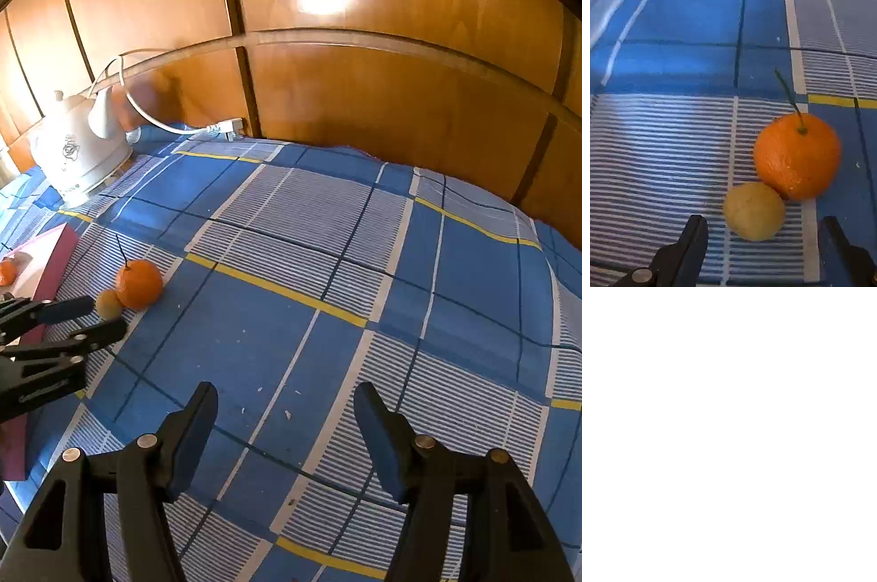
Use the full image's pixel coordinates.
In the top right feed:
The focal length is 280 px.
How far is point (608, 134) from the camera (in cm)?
14.9
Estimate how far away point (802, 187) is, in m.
0.121
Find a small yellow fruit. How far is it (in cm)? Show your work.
Location: (753, 210)
Edges: (722, 211), (785, 211)
Size in the image = 785 - 722 = 63 px
Real size ≈ 2.7 cm
Distance = focal length * real size / size in the image = 280 * 2.7 / 63 = 12.0 cm
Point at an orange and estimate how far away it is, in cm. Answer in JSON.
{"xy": [797, 160], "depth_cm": 11.8}
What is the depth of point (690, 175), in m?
0.141
